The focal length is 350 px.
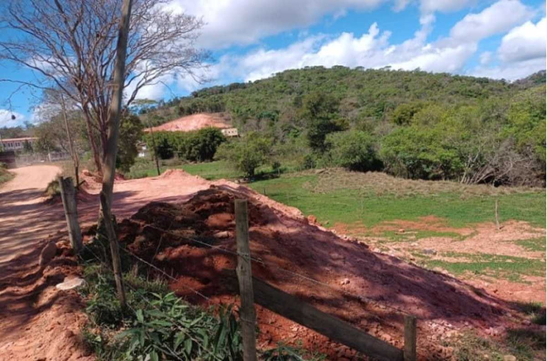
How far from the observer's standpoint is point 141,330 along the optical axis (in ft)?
7.54

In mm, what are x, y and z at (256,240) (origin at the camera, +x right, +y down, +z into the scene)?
(-222, 770, 4504)

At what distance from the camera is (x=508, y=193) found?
2086 cm

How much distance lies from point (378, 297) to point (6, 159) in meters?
31.3

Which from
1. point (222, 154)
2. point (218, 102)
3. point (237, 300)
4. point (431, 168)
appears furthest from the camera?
point (218, 102)

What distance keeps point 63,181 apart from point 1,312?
5.03 feet

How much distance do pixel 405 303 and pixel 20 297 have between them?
14.2ft

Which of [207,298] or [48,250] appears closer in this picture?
[207,298]

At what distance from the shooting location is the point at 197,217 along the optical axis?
5258 mm

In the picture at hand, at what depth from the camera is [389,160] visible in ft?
94.2

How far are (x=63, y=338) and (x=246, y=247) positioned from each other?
1.82m

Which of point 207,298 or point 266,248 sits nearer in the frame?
point 207,298

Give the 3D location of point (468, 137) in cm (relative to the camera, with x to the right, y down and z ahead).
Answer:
(1405, -313, 2511)

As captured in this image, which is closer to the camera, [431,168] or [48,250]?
[48,250]

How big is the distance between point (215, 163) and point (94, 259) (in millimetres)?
39638

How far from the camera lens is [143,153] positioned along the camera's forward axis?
52.1 m

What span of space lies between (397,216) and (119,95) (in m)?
15.0

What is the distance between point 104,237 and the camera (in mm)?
3977

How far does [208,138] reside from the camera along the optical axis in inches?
1847

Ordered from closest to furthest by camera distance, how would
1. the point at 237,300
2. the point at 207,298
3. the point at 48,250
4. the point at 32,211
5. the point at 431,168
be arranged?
1. the point at 207,298
2. the point at 237,300
3. the point at 48,250
4. the point at 32,211
5. the point at 431,168

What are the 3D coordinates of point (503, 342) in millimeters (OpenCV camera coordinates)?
(2758, 1950, 4188)

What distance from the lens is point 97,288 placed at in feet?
10.5

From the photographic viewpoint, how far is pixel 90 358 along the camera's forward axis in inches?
95.9
